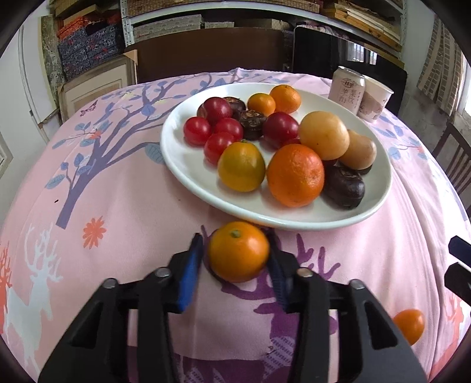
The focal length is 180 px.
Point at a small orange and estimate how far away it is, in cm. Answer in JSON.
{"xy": [238, 252], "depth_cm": 9.1}
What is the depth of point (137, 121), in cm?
24.3
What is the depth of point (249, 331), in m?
0.090
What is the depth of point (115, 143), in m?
0.212
